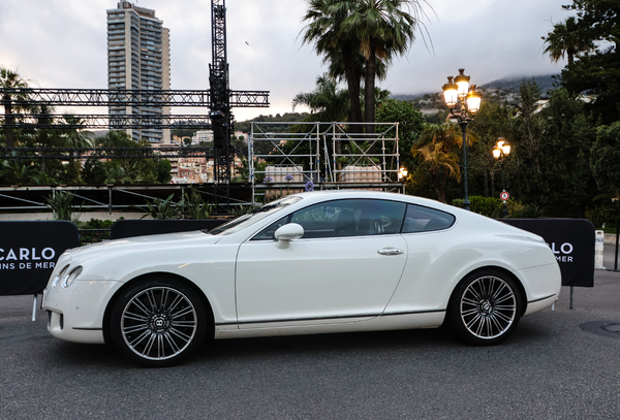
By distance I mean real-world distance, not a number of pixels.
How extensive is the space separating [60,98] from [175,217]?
2555 cm

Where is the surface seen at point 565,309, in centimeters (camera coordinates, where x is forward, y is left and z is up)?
(618, -329, -128)

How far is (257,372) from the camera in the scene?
3.84 meters

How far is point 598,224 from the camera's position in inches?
1144

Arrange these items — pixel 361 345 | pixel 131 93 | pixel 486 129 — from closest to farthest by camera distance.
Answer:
1. pixel 361 345
2. pixel 131 93
3. pixel 486 129

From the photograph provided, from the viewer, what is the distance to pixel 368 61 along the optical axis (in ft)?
73.4

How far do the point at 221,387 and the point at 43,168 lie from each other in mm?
58829

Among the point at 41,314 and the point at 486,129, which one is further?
the point at 486,129

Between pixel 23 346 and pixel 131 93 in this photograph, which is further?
pixel 131 93

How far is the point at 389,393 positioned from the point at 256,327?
1.24 meters

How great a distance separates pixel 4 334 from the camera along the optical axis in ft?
16.5

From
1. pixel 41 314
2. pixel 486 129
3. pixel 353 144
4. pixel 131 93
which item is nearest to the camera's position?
pixel 41 314

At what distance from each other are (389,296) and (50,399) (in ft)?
8.81

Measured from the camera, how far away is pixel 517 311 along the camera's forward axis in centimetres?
452

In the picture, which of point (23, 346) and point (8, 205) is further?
point (8, 205)

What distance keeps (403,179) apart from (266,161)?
25.7 meters

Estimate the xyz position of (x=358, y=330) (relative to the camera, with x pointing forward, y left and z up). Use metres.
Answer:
(4.24, -0.42, -1.06)

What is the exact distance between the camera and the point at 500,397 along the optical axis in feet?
10.7

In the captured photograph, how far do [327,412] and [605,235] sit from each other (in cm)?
2205

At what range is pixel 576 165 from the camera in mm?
35591

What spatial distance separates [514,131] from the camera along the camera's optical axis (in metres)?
37.6

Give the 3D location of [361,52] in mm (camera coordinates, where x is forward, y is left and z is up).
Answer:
(22139, -2354, 7272)

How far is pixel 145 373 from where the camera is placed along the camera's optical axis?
3.80m
